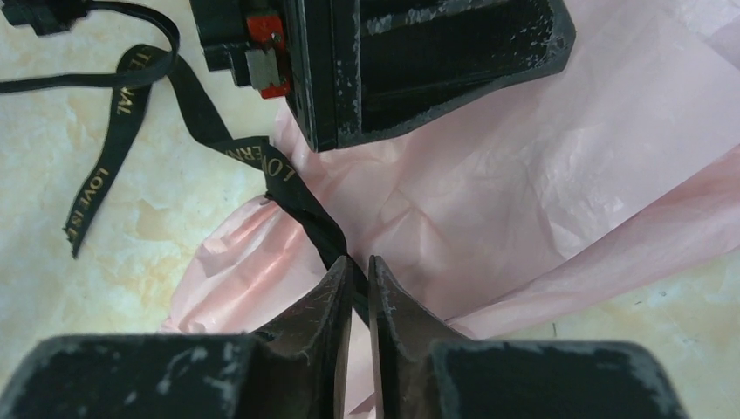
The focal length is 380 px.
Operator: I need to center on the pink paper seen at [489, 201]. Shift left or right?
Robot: right
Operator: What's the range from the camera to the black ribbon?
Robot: approximately 25.7 cm
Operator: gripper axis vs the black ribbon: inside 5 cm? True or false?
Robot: false
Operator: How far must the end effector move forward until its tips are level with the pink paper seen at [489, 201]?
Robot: approximately 4.0 cm
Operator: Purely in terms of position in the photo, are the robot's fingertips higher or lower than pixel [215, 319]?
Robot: higher
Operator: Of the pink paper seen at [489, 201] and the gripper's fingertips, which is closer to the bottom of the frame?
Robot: the gripper's fingertips
